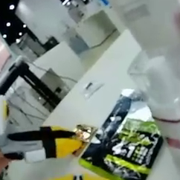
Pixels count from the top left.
(1) Depth estimate for point (61, 28), please. Answer in meters.
Solution: 3.92 meters.
(2) What distance is point (133, 117) from the camera at? Answer in meters.
Solution: 0.23 meters.
(3) Is the distance from the camera to point (156, 3) greater than the distance to point (97, 31)?
Solution: No.
(4) Depth of point (18, 133) from the viewer? Answer in meters.
Solution: 0.25 meters.
(5) How far apart are point (18, 133) and point (65, 64) in real space, point to point? Answer in meters.
Solution: 1.95 meters.
(6) what depth is point (65, 64) at
Answer in meters.
Solution: 2.13 meters.
(7) Length of the straight line joining point (156, 3) and point (61, 28)? Answer in meters.
Solution: 4.23 meters.
(8) If I drew a straight line from point (133, 117) to point (97, 31), how long would it be? Answer in meters.
Solution: 3.39 meters.
